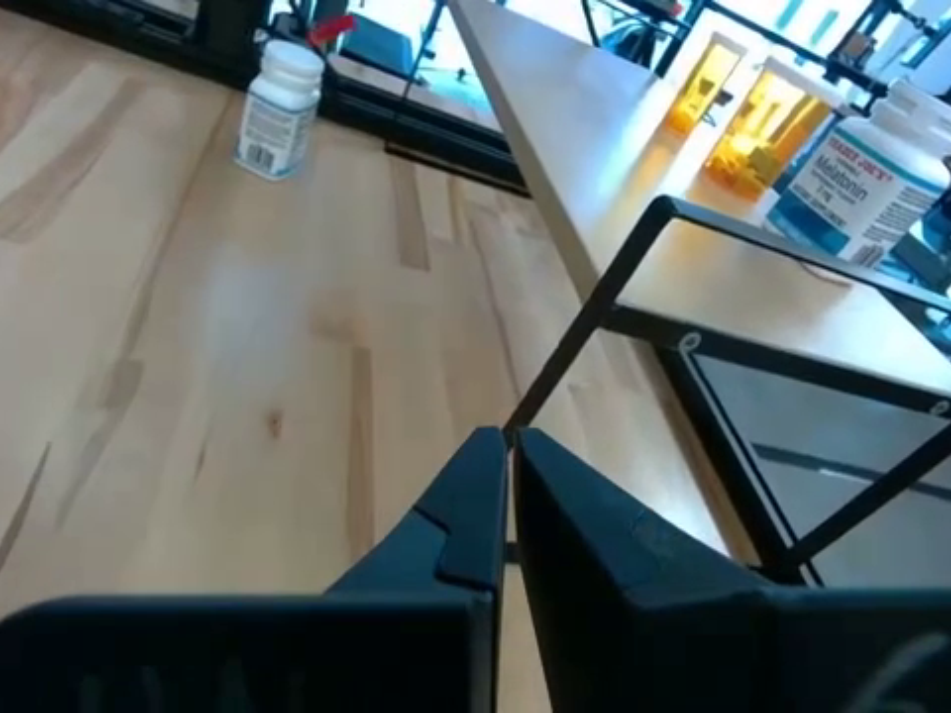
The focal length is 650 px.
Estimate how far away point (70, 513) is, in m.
0.230
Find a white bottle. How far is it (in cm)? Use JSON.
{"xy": [280, 107], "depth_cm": 42.4}
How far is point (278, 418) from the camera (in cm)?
30.1
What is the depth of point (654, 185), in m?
0.306
